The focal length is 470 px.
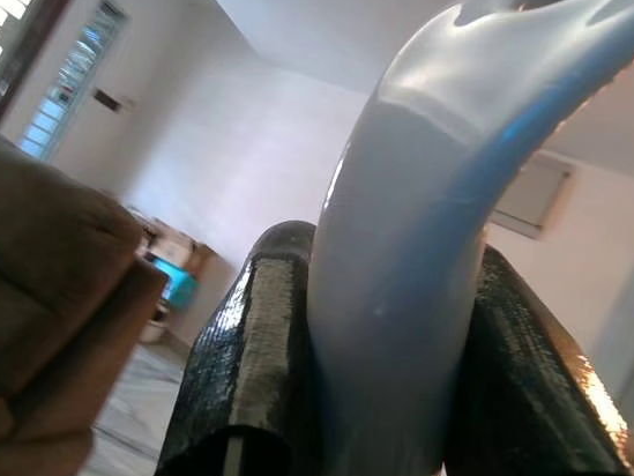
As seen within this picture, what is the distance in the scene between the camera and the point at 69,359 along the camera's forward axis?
869 mm

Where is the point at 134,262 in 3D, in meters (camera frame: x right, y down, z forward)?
(-0.378, 0.051, 0.953)

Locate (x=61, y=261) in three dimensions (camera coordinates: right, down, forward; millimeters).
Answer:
(-466, 43, 832)

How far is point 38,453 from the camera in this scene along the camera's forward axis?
0.868 meters

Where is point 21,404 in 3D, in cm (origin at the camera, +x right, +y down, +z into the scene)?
(-54.2, 30.6, 83.4)

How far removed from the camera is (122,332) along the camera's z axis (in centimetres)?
93.6

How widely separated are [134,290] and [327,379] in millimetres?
958

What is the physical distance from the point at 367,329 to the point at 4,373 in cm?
95.7

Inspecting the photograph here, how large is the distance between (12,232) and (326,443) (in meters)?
0.964

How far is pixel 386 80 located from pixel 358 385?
0.136 ft

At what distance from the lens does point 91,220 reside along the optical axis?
2.859ft

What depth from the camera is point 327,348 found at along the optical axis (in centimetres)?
6.0

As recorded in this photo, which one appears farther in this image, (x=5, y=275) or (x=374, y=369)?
(x=5, y=275)

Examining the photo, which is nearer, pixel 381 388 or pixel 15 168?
pixel 381 388

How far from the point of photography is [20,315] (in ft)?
2.648

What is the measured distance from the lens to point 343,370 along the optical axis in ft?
0.197

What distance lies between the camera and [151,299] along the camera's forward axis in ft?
3.225

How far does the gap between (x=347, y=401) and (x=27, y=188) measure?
0.994 meters

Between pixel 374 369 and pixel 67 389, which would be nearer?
pixel 374 369

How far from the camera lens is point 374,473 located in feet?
0.210
